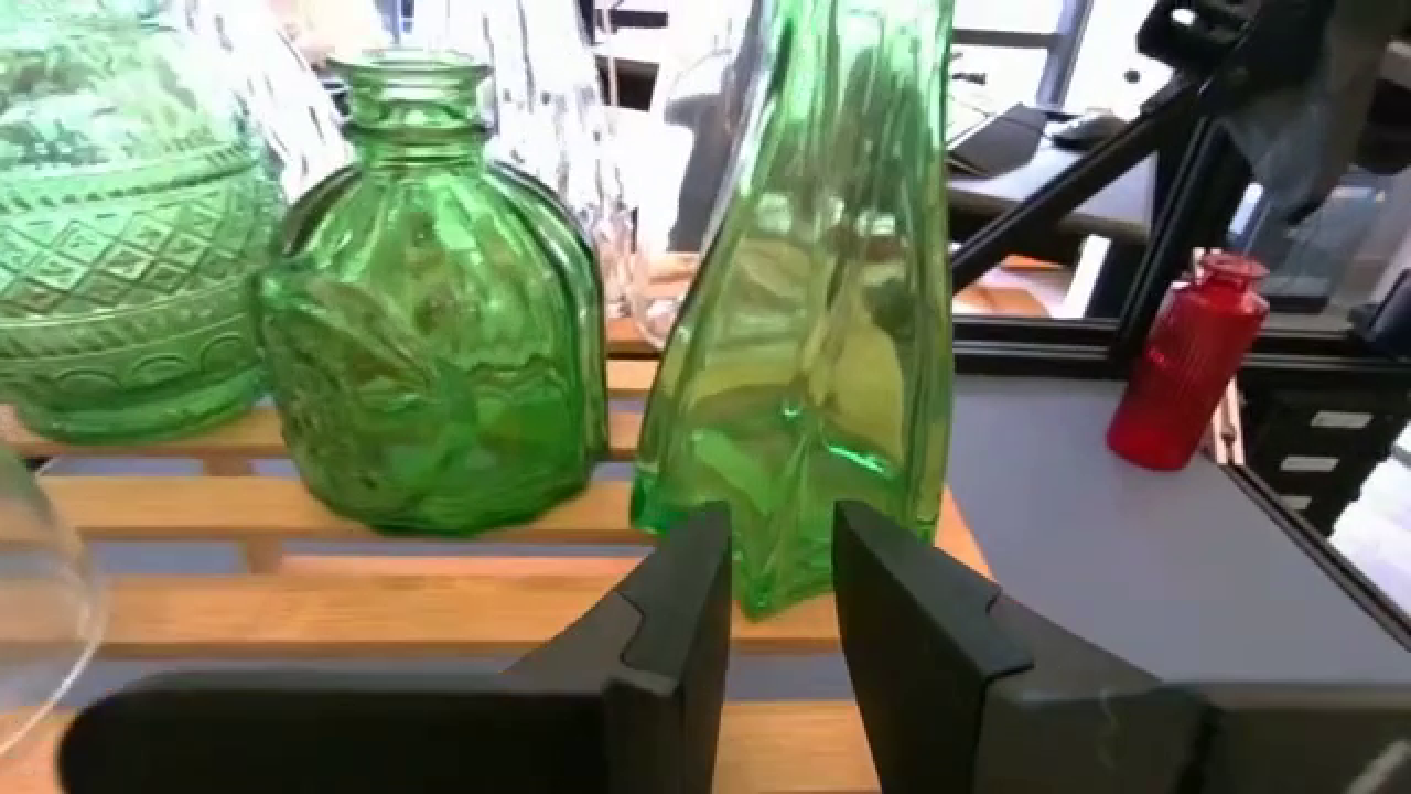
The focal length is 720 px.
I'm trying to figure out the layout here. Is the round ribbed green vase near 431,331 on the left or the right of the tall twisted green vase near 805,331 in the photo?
left
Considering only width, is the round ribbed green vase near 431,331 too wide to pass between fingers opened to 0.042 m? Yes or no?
yes
